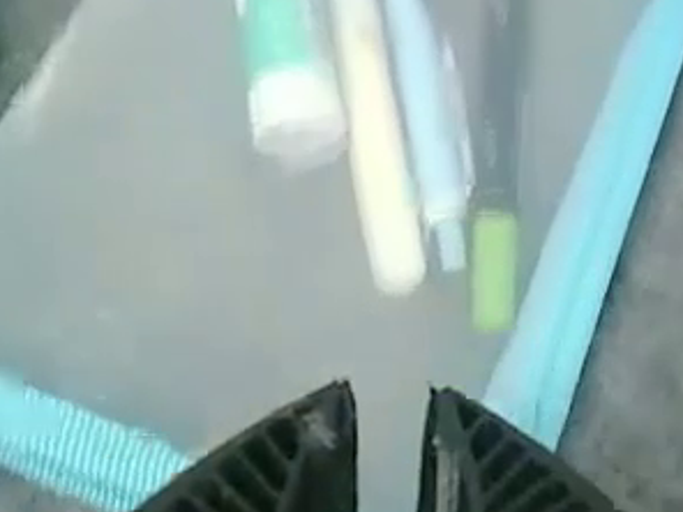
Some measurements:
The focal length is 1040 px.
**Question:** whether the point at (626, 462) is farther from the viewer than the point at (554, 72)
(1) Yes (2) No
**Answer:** (2)

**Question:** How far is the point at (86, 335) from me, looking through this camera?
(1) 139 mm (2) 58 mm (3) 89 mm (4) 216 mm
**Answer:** (4)

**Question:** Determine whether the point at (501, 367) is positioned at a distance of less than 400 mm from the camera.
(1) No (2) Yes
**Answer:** (2)

